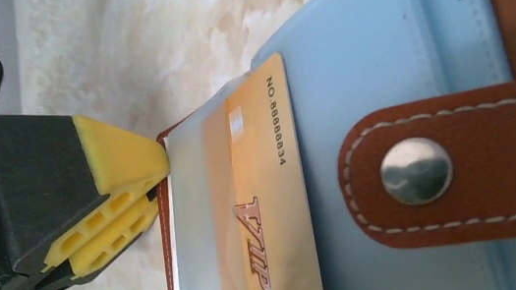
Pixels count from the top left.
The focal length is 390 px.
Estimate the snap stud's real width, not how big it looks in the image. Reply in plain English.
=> Best guess: 11 millimetres.
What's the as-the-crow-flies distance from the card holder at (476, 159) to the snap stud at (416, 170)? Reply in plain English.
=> Best guess: 9 millimetres.
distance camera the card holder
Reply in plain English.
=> The card holder sits about 56 millimetres away.
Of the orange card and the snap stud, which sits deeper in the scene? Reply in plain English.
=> The orange card is further.
